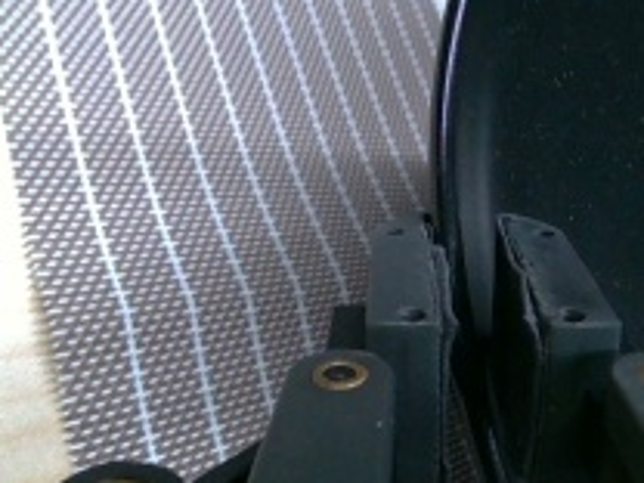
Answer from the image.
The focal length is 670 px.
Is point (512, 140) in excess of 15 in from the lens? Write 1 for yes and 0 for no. 0
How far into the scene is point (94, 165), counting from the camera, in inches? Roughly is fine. 6 in.
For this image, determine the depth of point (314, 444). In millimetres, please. 62 mm.
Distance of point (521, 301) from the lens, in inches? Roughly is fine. 3 in.
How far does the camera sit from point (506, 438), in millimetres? 87 mm.
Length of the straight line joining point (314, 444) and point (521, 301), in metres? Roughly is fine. 0.03 m.
